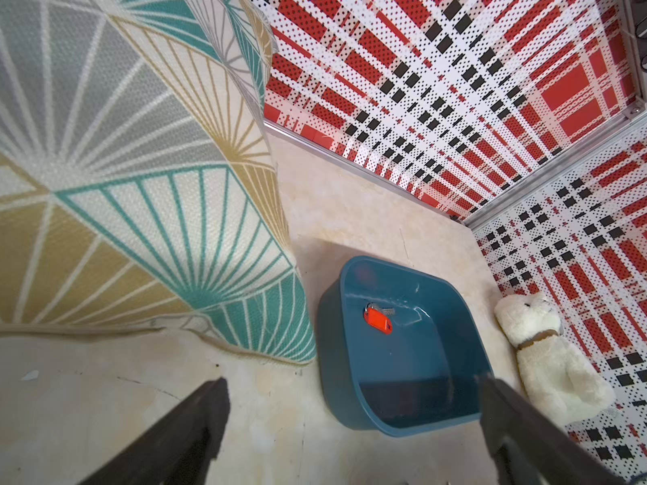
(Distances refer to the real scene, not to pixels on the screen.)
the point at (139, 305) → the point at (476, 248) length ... 78.3cm
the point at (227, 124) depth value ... 17.2cm
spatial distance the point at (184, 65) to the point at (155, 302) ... 12.0cm
